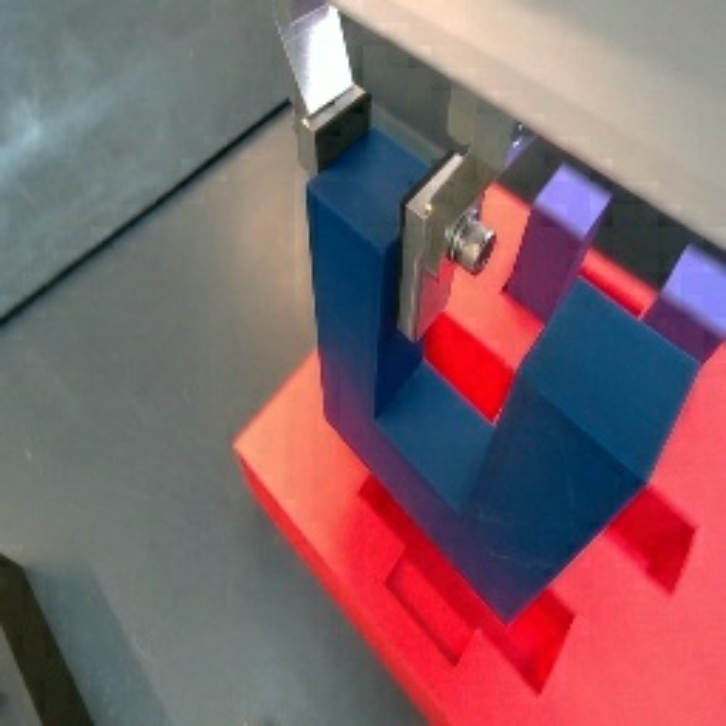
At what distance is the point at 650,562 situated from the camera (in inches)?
9.63

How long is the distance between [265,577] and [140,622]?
0.236ft

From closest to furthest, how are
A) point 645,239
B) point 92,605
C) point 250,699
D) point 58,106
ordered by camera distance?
point 250,699 → point 92,605 → point 645,239 → point 58,106

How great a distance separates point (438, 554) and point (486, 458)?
0.132 meters

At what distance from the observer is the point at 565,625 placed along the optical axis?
0.678ft

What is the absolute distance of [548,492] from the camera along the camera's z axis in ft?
0.380

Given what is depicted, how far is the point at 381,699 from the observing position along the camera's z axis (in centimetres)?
23.3

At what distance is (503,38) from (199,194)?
0.380 metres

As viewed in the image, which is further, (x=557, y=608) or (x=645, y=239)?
(x=645, y=239)

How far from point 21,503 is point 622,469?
0.332m

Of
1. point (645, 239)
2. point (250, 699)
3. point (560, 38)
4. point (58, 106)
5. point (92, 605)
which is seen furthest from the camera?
point (58, 106)

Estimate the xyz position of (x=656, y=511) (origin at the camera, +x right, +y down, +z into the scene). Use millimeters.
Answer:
(157, 58, 228)

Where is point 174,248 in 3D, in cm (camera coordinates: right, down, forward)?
(-15.3, -7.3, 37.4)

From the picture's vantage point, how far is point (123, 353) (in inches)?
12.94

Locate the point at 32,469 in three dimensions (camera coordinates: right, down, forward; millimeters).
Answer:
(-213, 53, 290)

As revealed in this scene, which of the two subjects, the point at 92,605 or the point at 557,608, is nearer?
the point at 557,608

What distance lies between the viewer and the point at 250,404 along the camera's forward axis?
0.309 metres

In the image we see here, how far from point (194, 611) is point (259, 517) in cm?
5.3

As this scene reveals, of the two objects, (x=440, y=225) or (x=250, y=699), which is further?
(x=250, y=699)

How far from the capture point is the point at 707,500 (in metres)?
0.220

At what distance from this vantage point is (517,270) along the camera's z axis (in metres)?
0.266

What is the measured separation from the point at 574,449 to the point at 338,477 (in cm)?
14.3

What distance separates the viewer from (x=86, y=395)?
31.4 cm
